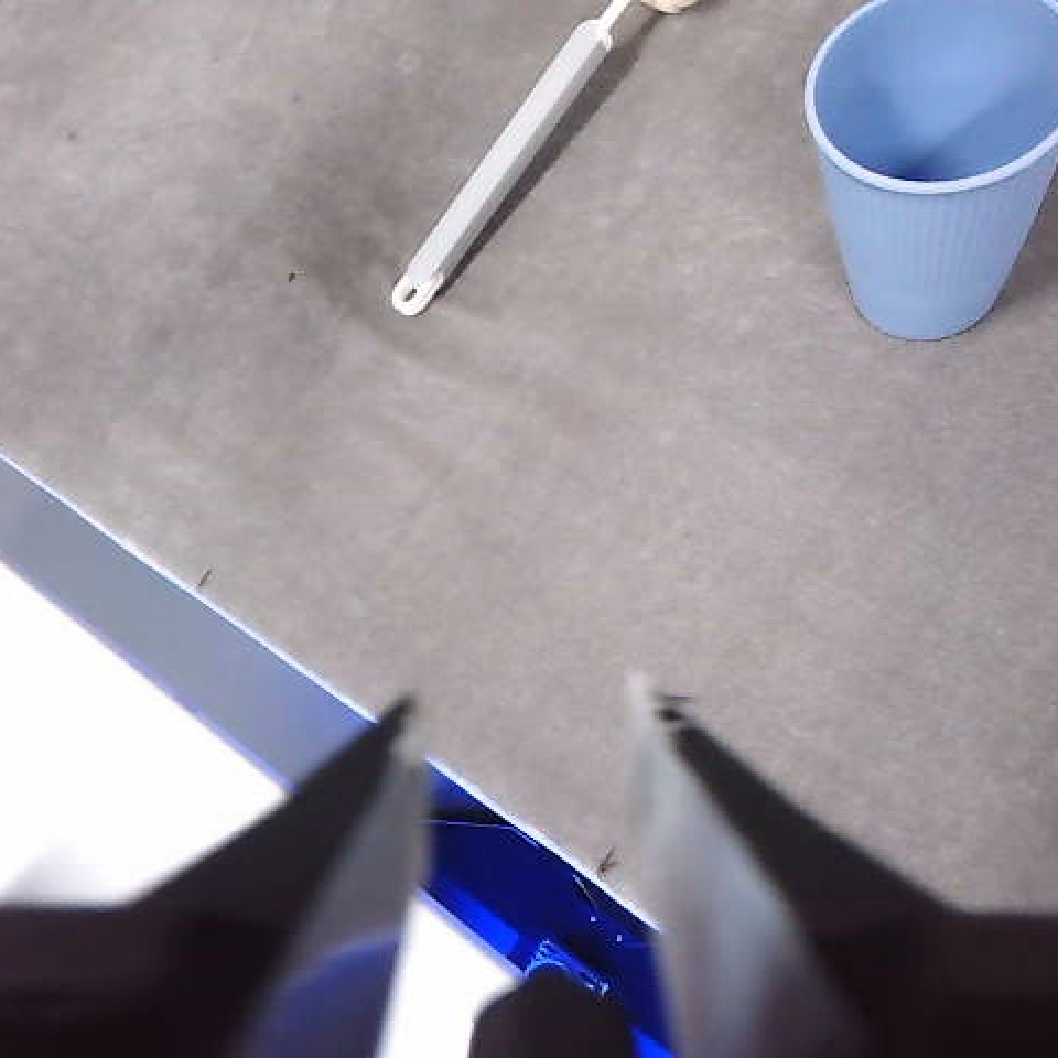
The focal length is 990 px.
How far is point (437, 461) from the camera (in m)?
0.436
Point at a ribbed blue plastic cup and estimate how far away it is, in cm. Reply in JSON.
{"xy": [946, 104], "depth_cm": 34.7}
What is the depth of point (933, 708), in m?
0.344
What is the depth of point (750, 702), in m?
0.362
